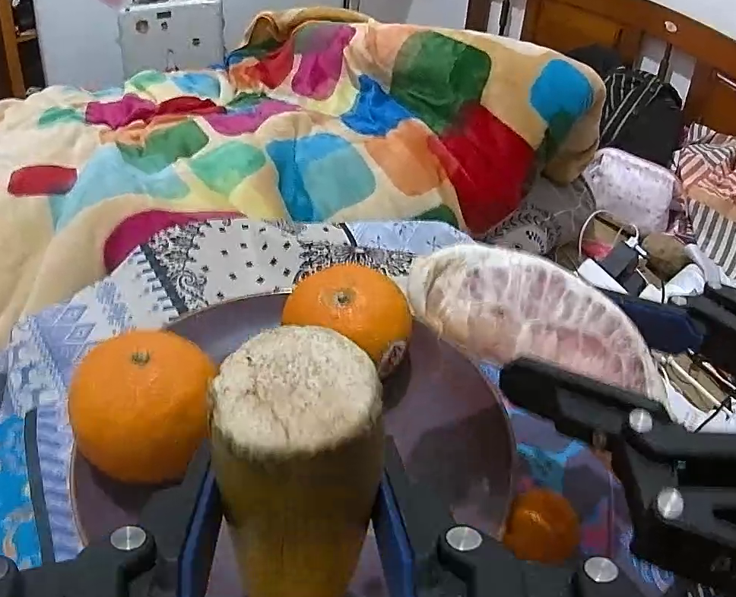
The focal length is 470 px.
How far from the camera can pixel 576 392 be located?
0.409 feet

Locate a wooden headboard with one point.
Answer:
[677,40]

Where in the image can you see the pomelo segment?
(533,314)

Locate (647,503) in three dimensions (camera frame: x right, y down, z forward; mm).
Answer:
(67, 45, 87)

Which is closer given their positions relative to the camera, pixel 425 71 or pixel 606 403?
pixel 606 403

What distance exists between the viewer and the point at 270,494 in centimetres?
7.9

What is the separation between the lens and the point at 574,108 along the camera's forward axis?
0.540m

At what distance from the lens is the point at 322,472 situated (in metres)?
0.077

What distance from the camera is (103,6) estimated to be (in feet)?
4.377

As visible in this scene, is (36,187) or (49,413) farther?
(36,187)

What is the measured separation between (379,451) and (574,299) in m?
0.099

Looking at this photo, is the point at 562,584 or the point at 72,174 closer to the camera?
the point at 562,584

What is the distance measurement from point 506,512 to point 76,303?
1.098 feet

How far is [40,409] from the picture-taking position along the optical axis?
201 mm

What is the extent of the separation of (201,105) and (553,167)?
23.75 inches

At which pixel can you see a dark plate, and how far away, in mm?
(457, 443), 205 mm

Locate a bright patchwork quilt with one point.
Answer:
[221,162]

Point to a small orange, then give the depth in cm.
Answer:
(540, 526), 15.9 cm

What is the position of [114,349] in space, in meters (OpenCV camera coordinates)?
(-0.099, 0.019, 0.164)

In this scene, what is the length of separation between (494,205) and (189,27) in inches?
51.26

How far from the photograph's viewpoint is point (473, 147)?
586 mm

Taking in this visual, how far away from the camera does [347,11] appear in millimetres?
905
